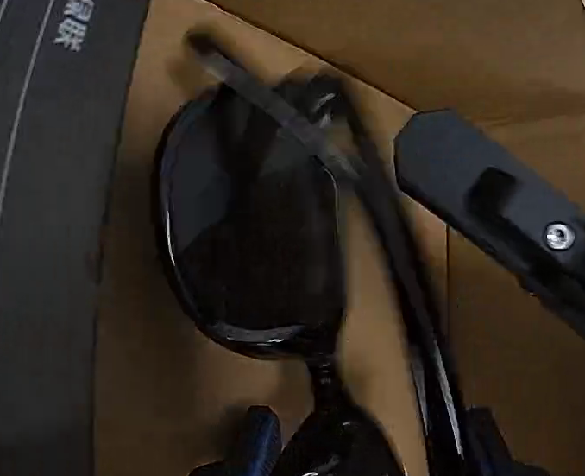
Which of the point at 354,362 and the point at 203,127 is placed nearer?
the point at 203,127

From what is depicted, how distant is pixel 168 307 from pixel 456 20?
10.1cm

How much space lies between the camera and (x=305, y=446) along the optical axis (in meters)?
0.116

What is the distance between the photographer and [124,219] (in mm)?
103

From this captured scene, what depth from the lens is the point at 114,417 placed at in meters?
0.096

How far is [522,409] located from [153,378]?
0.156 metres

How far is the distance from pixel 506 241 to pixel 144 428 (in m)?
0.083

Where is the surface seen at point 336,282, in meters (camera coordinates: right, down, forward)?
(0.011, 0.011, 0.126)

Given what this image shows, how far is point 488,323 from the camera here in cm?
20.6

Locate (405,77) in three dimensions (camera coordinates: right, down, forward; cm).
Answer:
(3.7, -5.4, 16.8)

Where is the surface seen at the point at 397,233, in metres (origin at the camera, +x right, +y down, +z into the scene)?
(0.021, -0.001, 0.108)

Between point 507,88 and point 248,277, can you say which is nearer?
point 248,277

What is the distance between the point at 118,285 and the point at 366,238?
9.0 centimetres

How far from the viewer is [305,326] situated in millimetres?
122

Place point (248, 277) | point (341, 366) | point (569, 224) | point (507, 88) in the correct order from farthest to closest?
point (507, 88)
point (341, 366)
point (248, 277)
point (569, 224)

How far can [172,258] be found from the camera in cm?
10.5

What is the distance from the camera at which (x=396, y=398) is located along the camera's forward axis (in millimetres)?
171

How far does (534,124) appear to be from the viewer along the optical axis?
7.84 inches

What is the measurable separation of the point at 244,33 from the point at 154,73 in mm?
34

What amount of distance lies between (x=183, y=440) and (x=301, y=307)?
0.041 m

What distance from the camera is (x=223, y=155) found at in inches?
4.35

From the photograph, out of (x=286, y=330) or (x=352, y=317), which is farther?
(x=352, y=317)

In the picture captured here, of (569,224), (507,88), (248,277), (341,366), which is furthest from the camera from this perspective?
(507,88)
